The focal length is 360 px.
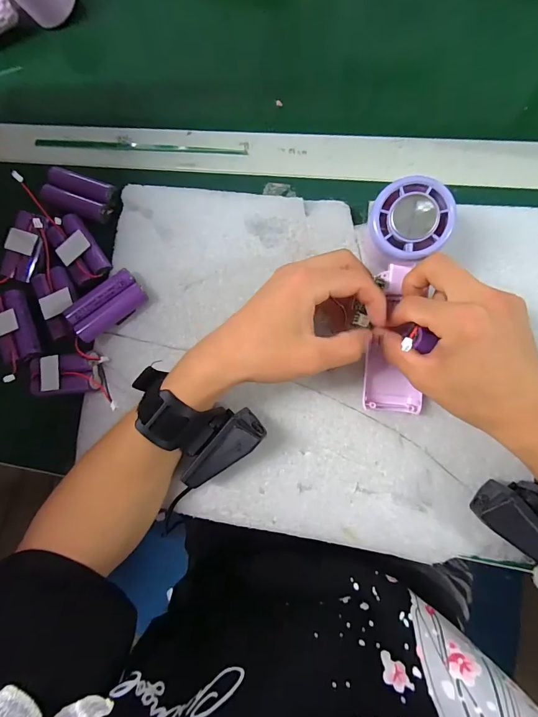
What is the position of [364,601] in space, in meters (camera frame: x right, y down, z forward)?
(0.074, 0.188, 0.276)

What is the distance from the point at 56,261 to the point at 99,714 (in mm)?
325

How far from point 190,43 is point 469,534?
33.06 inches

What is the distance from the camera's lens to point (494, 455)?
0.269m

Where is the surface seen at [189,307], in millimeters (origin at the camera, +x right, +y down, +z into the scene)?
(-70, -45, 316)

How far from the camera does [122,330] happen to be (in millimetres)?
319

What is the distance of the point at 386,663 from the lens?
0.237m

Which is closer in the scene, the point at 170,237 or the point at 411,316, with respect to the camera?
the point at 411,316

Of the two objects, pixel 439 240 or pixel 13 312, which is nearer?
pixel 439 240

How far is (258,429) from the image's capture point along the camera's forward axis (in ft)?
0.880

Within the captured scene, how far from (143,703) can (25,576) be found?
0.426 ft

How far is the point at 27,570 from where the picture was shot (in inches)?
10.35

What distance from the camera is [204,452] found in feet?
0.861

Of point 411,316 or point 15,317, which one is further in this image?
point 15,317

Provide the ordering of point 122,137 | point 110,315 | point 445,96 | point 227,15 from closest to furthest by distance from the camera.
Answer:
point 110,315 < point 122,137 < point 227,15 < point 445,96

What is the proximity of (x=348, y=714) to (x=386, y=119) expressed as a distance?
969mm

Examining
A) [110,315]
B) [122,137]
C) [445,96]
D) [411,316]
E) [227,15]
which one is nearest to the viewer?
[411,316]

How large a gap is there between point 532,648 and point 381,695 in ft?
2.775

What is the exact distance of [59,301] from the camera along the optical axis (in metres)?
0.319

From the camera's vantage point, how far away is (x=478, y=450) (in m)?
0.271

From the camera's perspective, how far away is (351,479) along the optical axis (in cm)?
28.2

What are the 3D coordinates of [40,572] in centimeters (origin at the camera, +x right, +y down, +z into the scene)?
(-17.2, 16.1, 26.9)

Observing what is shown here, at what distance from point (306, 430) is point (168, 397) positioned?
0.376 ft
